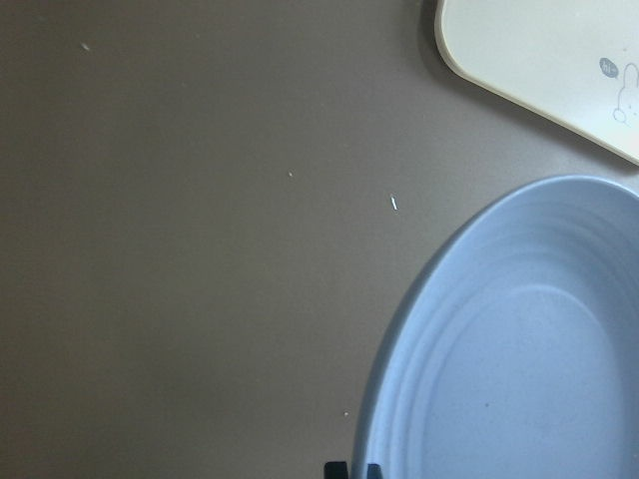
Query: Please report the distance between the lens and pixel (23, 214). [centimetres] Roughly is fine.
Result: Approx. 21 centimetres
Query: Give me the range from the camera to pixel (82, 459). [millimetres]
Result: Approx. 215 millimetres
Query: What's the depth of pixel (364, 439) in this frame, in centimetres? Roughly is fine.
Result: Approx. 16 centimetres
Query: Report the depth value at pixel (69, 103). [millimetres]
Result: Approx. 220 millimetres
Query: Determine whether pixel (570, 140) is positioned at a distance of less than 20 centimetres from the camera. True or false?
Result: False
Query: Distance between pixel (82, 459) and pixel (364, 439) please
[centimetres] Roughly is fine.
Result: Approx. 14 centimetres
